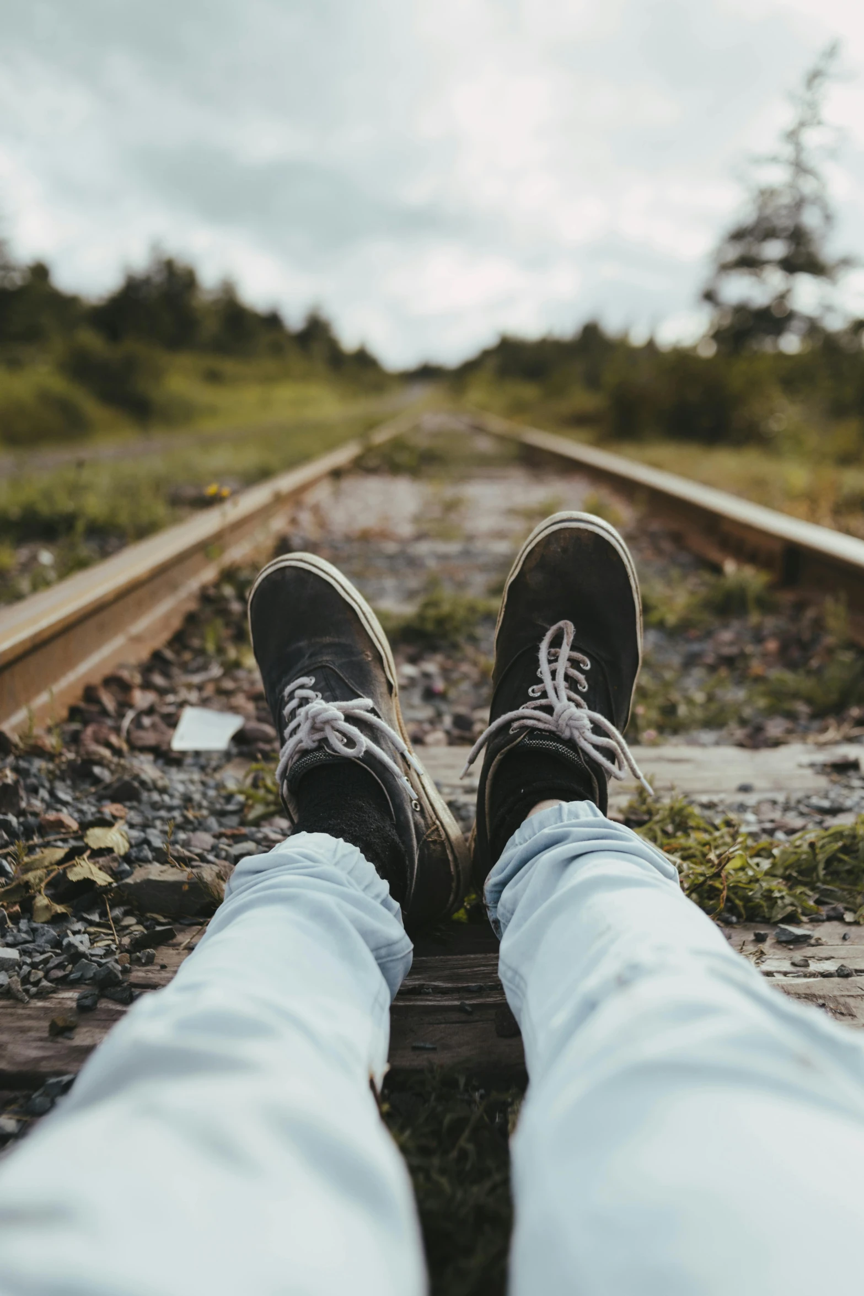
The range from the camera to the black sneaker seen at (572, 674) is 671 mm.
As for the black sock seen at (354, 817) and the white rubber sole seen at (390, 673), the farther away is the white rubber sole.
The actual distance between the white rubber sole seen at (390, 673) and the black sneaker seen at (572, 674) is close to 127 mm.
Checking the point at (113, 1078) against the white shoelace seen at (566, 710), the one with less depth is the point at (113, 1078).
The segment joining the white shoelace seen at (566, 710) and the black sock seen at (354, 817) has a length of 150 mm.
